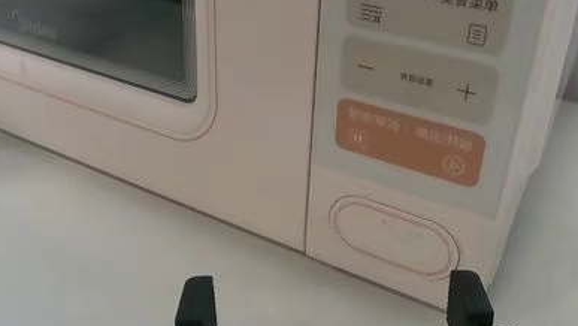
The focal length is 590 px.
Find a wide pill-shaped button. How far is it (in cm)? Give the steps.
Location: (393, 234)
Edges: (332, 213), (456, 261)
Size in the image = sqrt((456 - 332)^2 + (261 - 213)^2) = 133 px
True size: about 5.6 cm
Distance = focal length * true size / size in the image = 590 * 5.6 / 133 = 24.8 cm
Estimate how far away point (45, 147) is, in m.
0.357
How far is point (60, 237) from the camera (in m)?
0.305
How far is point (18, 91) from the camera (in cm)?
34.9
